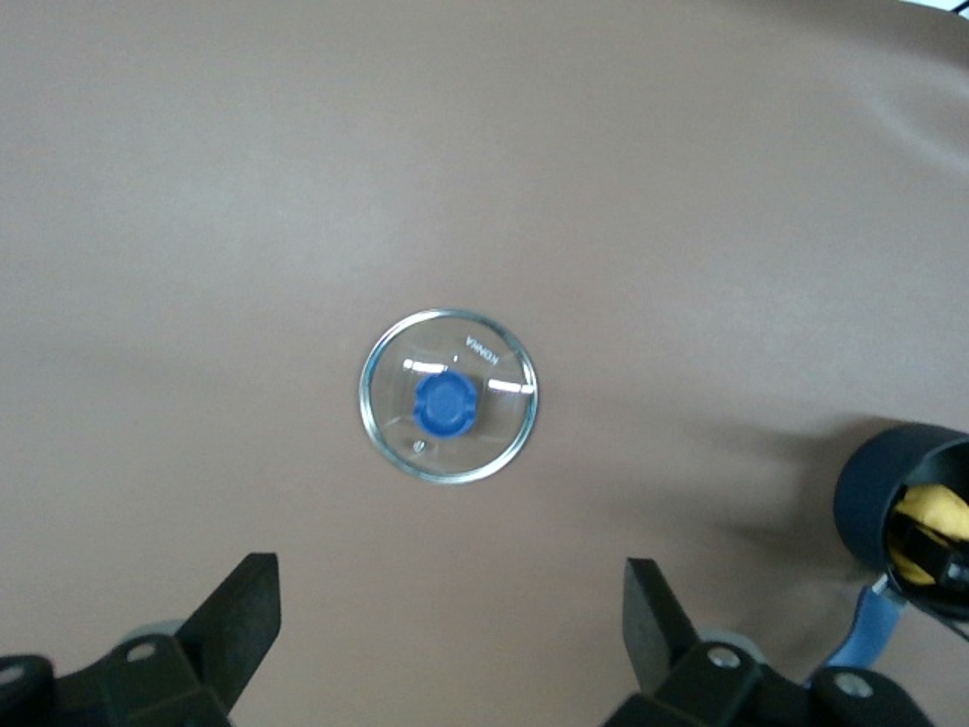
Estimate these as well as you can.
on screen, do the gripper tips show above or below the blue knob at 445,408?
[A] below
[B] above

A

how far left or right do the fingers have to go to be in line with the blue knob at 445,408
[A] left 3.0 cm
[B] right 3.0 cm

A

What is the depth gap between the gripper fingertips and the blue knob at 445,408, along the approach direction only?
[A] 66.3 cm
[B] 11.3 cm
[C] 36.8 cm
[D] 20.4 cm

C

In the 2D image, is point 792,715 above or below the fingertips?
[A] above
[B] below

B

